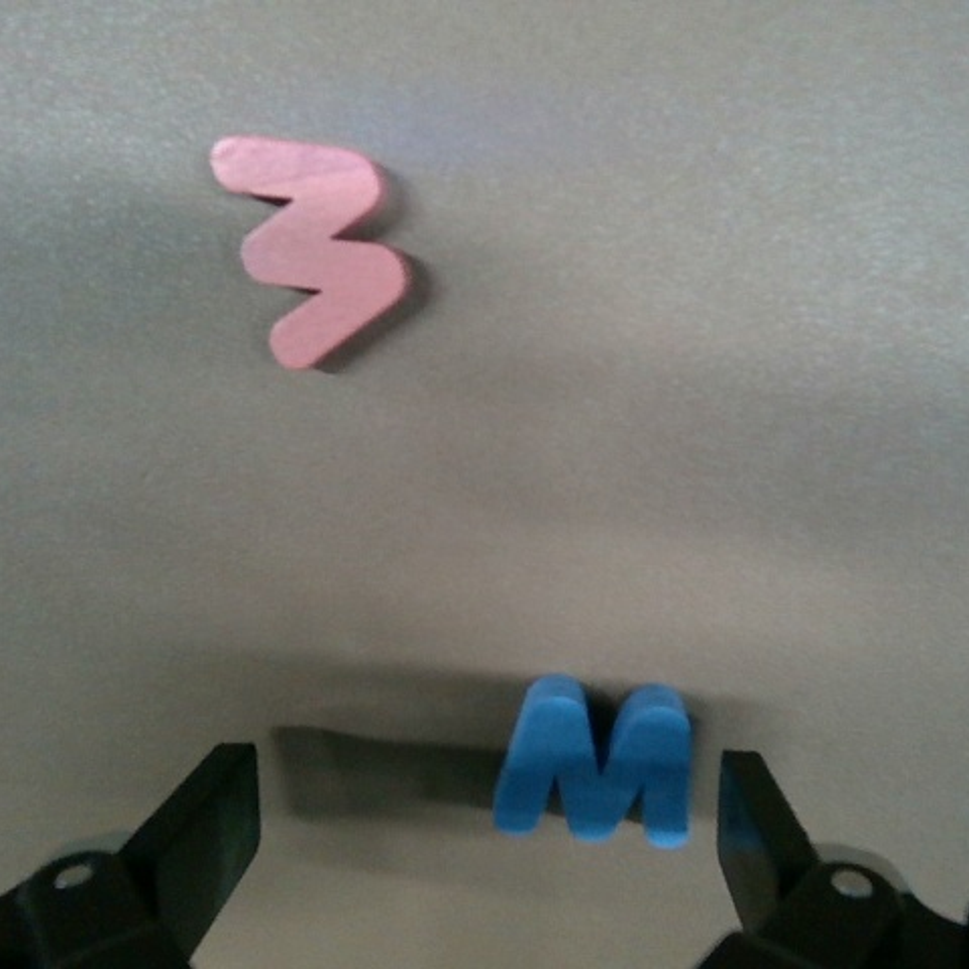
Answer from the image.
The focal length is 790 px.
Is it an upward or downward move in the gripper's image to point at the blue letter?
Head up to aim at the blue letter.
How should I move, left or right, to get my gripper in line with the blue letter?
Right.
camera to the blue letter distance pls
Measure in centimeters.
14.6 centimetres from the camera.
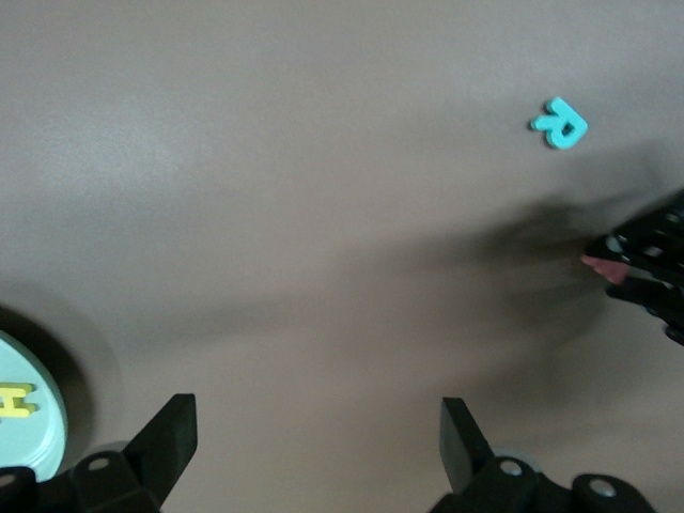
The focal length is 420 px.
How should I move, left or right, to get my gripper in line with the mint green plate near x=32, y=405?
Left.
camera to the mint green plate distance pls
Measure in centimeters.
36.2 centimetres from the camera.
